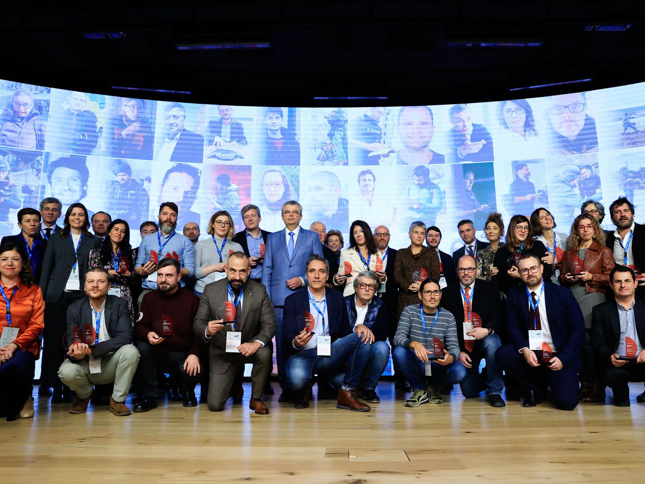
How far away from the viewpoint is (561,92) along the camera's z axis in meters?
6.81

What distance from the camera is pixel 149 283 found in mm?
4567

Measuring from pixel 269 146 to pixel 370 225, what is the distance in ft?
5.90

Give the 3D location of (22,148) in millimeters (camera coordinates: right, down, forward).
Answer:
(-3661, -1143, 6115)

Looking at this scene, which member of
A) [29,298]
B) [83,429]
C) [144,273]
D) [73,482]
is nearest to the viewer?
[73,482]

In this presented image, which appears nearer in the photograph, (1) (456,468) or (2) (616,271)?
(1) (456,468)

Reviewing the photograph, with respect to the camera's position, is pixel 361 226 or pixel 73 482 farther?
pixel 361 226

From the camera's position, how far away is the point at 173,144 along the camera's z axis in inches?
268

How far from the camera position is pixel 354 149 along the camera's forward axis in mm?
7005

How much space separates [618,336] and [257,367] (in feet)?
9.26

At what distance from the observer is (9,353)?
3.47m

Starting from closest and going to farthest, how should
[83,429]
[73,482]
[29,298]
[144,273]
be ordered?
[73,482]
[83,429]
[29,298]
[144,273]

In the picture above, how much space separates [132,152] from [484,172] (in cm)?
477

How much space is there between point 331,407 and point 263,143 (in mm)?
4174

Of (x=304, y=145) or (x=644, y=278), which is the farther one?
(x=304, y=145)

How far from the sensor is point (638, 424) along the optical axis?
10.1 feet

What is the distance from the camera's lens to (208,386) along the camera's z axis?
14.1ft

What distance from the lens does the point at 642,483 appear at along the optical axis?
76.3 inches

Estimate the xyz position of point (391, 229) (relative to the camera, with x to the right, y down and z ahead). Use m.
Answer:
(0.95, -0.17, 6.76)

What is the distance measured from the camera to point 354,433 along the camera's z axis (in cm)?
294

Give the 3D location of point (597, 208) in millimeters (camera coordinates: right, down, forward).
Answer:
(2498, -300, 4445)

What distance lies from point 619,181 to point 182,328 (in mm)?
5588

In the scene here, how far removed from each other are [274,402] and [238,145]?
391cm
